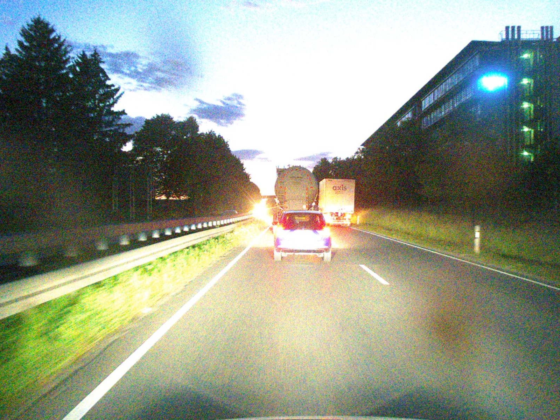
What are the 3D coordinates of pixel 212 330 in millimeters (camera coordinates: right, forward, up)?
(-832, 7049, -1430)

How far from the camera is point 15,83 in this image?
53064 mm

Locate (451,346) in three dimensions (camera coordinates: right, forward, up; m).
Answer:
(1.94, 6.35, -1.47)

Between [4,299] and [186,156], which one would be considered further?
[186,156]

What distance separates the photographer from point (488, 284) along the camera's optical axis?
11813mm

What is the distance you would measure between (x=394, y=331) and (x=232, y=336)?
6.60ft

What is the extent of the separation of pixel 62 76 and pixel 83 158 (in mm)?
7590

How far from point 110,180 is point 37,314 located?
66451mm

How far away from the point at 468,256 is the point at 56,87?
47.5m

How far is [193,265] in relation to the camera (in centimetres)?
1298

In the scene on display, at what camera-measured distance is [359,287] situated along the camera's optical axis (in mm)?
11087

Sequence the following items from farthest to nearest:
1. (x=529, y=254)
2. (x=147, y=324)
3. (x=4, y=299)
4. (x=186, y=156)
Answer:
1. (x=186, y=156)
2. (x=529, y=254)
3. (x=147, y=324)
4. (x=4, y=299)

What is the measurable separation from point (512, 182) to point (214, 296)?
125ft

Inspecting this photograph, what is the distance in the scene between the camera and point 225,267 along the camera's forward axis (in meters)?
14.4

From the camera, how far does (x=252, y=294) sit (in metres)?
9.96

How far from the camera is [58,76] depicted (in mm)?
54887

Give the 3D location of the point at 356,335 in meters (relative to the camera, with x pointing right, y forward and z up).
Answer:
(0.92, 6.84, -1.45)

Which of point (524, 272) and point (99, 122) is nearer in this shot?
point (524, 272)

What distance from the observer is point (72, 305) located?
7170 millimetres

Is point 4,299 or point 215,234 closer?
point 4,299

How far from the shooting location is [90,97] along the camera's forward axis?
219ft

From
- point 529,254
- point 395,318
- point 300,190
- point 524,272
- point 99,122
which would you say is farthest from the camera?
point 99,122

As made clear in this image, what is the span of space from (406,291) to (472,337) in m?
3.67
